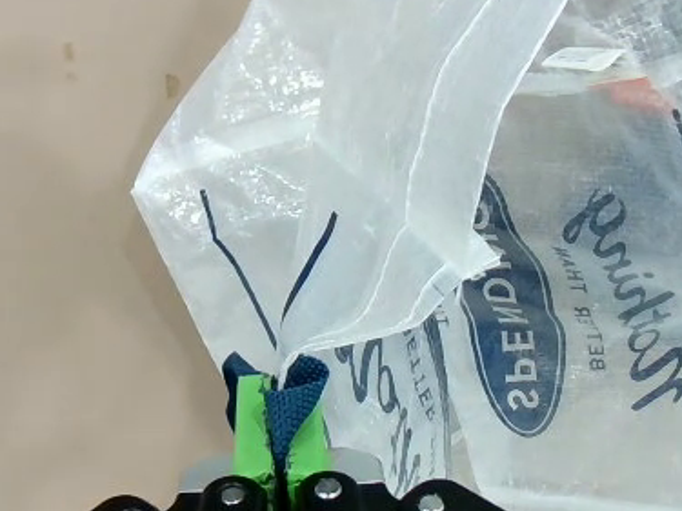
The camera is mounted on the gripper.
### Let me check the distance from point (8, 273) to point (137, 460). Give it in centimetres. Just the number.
13.3

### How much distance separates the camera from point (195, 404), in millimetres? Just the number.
370

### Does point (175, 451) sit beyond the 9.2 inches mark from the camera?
yes

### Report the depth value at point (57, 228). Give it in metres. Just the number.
0.332

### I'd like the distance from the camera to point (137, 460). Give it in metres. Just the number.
0.363

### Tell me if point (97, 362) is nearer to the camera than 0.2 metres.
no

